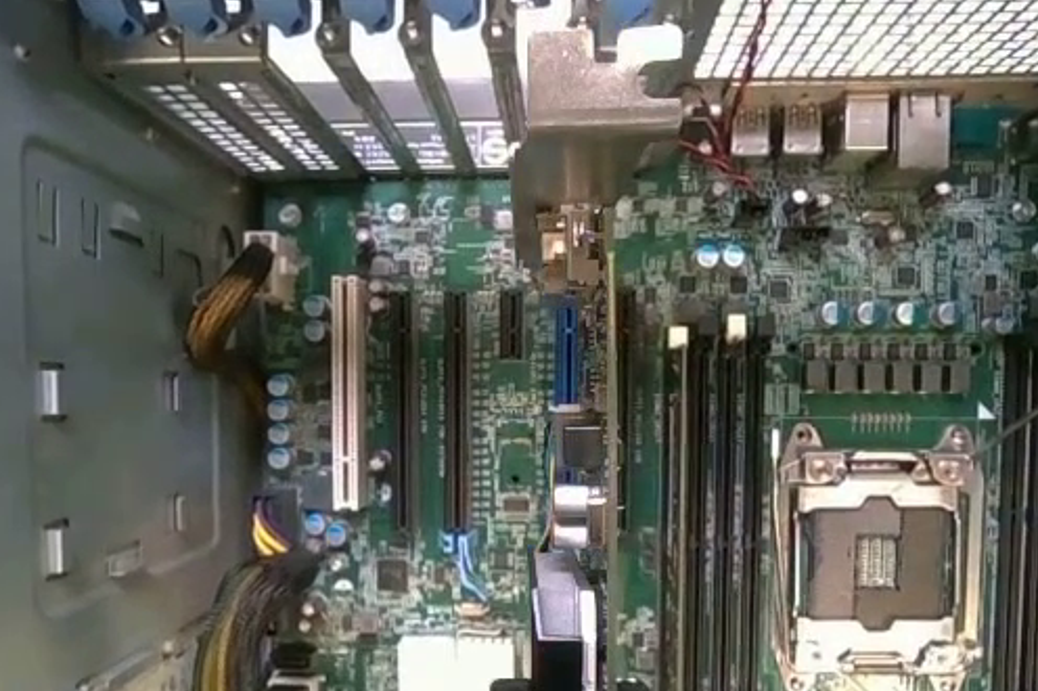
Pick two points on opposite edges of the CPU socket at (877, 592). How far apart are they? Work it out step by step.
True span ≈ 8.2 cm
Edge pixels: (876, 670), (879, 450)
Span in the image = √((879 − 876)² + (670 − 450)²) = 220 px
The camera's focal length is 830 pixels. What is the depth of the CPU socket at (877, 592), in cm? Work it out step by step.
Depth = focal length × true span / span in the image = 830 × 8.2 / 220 = 30.9 cm
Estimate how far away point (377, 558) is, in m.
0.316
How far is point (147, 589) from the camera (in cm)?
24.3
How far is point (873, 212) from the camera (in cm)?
29.5
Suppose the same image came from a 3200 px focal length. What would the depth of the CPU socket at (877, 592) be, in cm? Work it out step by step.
Depth = focal length × true span / span in the image = 3200 × 8.2 / 220 = 119.3 cm
